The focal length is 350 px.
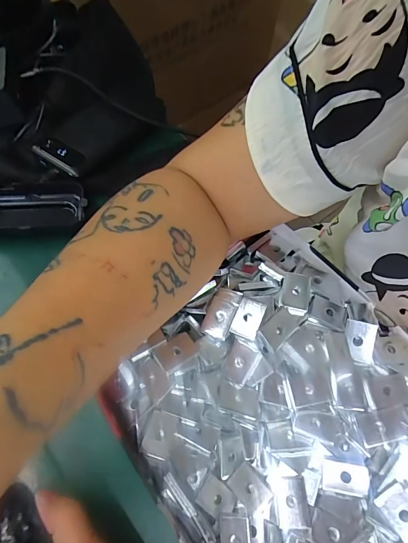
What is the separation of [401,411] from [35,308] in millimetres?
237

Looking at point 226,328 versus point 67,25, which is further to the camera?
point 67,25

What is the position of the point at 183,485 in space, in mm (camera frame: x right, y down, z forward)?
(-14, 141, 234)

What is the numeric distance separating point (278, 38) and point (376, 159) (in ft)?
3.73

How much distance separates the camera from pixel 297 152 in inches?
7.84

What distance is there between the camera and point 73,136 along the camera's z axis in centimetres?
40.4

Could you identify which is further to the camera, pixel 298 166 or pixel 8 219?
pixel 8 219

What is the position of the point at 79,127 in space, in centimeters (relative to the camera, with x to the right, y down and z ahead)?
(-14.4, -16.6, 40.9)

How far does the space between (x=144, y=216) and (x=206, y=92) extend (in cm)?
80.9

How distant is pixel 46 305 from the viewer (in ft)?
0.49

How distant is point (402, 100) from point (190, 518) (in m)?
0.26

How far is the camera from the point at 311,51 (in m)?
0.18

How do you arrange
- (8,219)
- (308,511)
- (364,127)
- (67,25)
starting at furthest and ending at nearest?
(67,25), (8,219), (308,511), (364,127)

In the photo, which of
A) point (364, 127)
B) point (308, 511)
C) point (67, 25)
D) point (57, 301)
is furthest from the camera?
point (67, 25)

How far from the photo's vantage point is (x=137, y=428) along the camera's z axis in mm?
242

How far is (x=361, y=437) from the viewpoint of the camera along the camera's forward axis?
0.783 feet

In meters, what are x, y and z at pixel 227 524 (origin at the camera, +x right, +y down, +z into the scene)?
(0.015, 0.163, 0.229)

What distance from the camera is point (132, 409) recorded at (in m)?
0.24

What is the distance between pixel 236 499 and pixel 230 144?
0.23 meters

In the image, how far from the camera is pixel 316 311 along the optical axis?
0.852ft

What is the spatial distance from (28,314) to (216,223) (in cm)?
13.6

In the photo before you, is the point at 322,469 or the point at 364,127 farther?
the point at 322,469

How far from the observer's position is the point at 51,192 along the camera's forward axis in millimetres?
374
